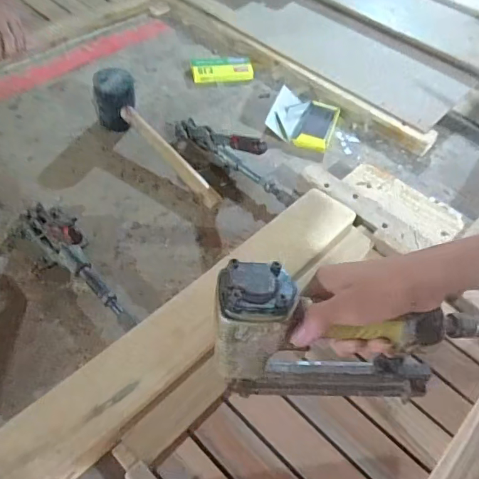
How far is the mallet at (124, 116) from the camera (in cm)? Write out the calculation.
Opposite edges: (104, 68), (209, 209)
Real span: about 28.8 cm
Span in the image = sqrt((209 - 104)^2 + (209 - 68)^2) = 176 px
Focal length: about 460 px
Depth = focal length * real span / span in the image = 460 * 28.8 / 176 = 75.3 cm
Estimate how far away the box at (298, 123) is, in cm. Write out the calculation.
Opposite edges: (270, 107), (332, 134)
Real span: about 12.4 cm
Span in the image = sqrt((332 - 270)^2 + (134 - 107)^2) = 68 px
Depth = focal length * real span / span in the image = 460 * 12.4 / 68 = 83.9 cm
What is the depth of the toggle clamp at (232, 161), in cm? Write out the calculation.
Opposite edges: (175, 124), (295, 198)
Real span: about 22.6 cm
Span in the image = sqrt((295 - 175)^2 + (198 - 124)^2) = 141 px
Depth = focal length * real span / span in the image = 460 * 22.6 / 141 = 73.7 cm
